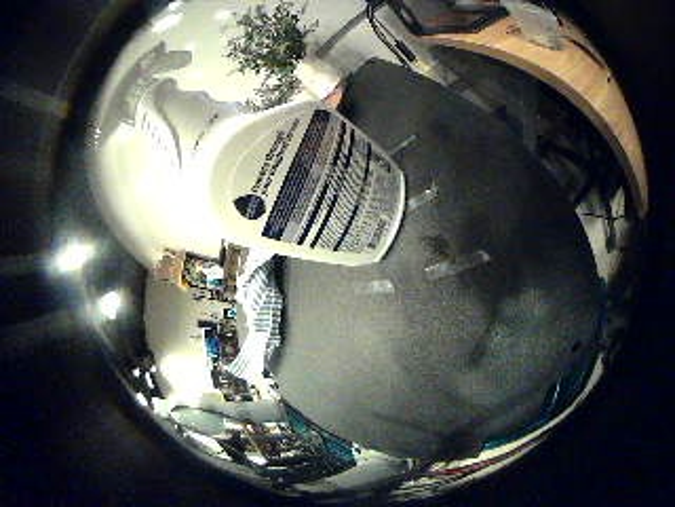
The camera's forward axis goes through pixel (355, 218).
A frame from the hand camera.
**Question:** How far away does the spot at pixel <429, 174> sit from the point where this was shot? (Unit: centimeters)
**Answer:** Its depth is about 14.1 cm.

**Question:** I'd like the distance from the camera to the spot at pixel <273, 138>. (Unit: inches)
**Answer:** I'd estimate 2.7 in.

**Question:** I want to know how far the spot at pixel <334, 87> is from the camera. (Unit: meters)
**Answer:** Close to 0.380 m.

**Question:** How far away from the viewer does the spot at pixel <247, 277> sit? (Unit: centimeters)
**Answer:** Around 24.7 cm.

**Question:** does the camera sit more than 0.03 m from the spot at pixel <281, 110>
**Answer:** Yep

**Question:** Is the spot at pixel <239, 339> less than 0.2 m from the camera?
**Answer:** Nope

